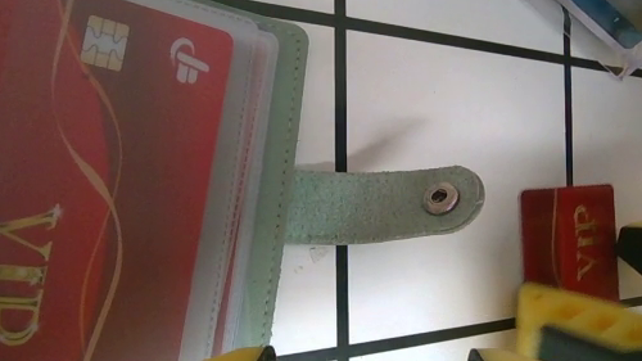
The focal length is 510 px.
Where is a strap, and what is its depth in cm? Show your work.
Position in the image: (337, 208)
Endpoints: (291, 208), (482, 204)
Apparent size = sqrt((482 - 291)^2 + (208 - 204)^2) = 191 px
Actual size ≈ 5.4 cm
Distance from the camera = focal length * actual size / apparent size = 510 * 5.4 / 191 = 14.4 cm
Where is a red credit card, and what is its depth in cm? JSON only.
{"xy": [91, 93], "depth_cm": 11.1}
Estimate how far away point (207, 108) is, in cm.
12.2
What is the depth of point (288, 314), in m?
0.14
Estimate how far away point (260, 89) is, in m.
0.13
